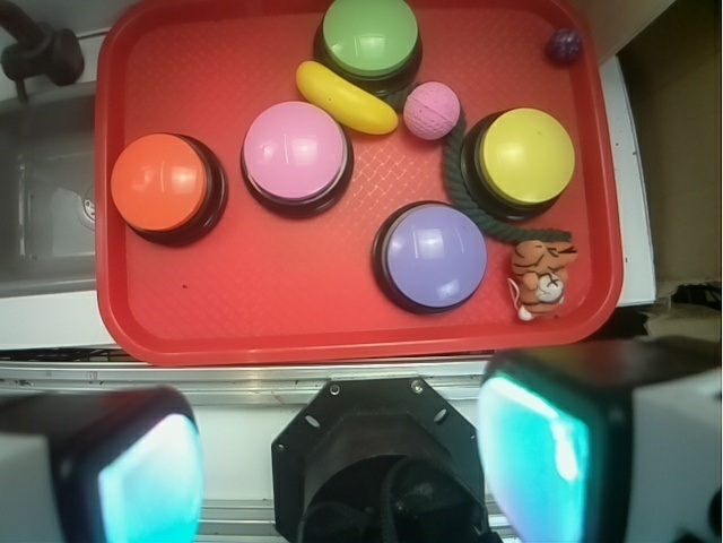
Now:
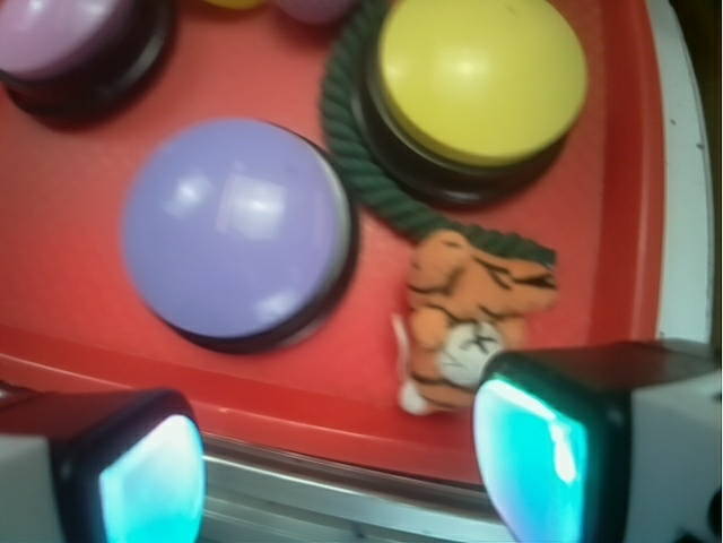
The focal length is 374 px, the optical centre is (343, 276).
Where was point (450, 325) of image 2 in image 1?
[538, 277]
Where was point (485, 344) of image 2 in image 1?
[556, 282]
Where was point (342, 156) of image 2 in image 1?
[465, 209]
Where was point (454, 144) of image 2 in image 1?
[525, 199]
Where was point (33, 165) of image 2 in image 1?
[292, 244]
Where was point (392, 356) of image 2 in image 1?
[506, 298]
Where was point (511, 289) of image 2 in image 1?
[557, 256]
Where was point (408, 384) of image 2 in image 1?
[522, 307]
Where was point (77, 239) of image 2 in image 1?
[333, 278]
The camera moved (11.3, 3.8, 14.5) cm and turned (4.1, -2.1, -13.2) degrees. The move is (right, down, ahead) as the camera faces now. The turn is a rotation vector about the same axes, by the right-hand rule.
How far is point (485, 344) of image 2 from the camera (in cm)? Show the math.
In image 1: (556, 282)
Lens distortion: small
With the camera's turn undone = (556, 282) rotated by (-4.1, 2.1, 13.2) degrees = (566, 361)
Disparity in x = 566 − 485 = 81 px
Pixels from centre = 566 − 343 = 223 px
Depth = (focal length × move right − pixels from centre × move ahead) / disparity = (374 × 11.3 − 223 × 14.5) / 81 = (4226.2 − 3233.5) / 81 = 992.7 / 81 = 12.3 cm
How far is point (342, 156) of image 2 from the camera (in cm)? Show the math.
In image 1: (465, 209)
Lens distortion: small
With the camera's turn undone = (465, 209) rotated by (-4.1, 2.1, 13.2) degrees = (488, 267)
Disparity in x = 488 − 342 = 146 px
Pixels from centre = 488 − 343 = 145 px
Depth = (focal length × move right − pixels from centre × move ahead) / disparity = (374 × 11.3 − 145 × 14.5) / 146 = (4226.2 − 2102.5) / 146 = 2123.7 / 146 = 14.5 cm
